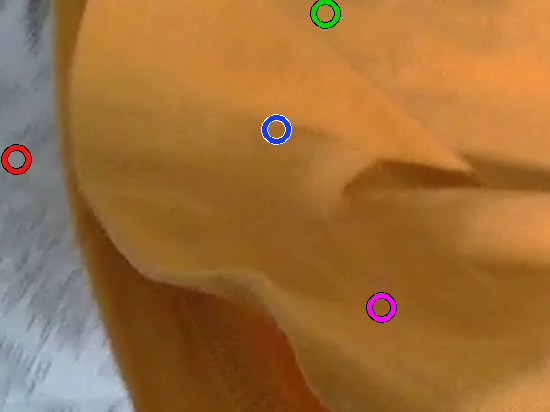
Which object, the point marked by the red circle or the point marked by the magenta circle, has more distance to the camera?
the point marked by the red circle
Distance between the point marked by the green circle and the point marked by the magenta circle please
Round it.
11 centimeters
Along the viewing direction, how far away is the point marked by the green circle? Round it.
27 centimeters
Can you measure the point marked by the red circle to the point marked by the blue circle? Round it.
8 centimeters
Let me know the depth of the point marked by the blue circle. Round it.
23 centimeters
